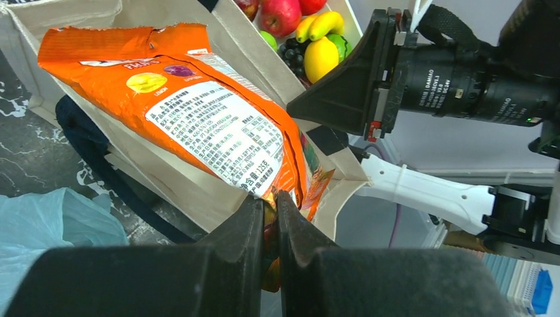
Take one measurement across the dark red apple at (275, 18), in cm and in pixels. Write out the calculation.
True size ≈ 7.6 cm
Endpoints: (259, 18), (300, 18)
Size in pixels = 300 - 259 = 41 px
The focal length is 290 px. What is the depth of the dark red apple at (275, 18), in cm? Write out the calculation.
Distance from the camera = focal length · true size / size in pixels = 290 · 7.6 / 41 = 53.8 cm
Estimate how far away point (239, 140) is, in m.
0.130
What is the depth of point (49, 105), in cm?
35.3
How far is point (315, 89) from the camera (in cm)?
26.6
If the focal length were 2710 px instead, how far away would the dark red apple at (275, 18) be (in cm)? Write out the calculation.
Distance from the camera = focal length · true size / size in pixels = 2710 · 7.6 / 41 = 502.3 cm
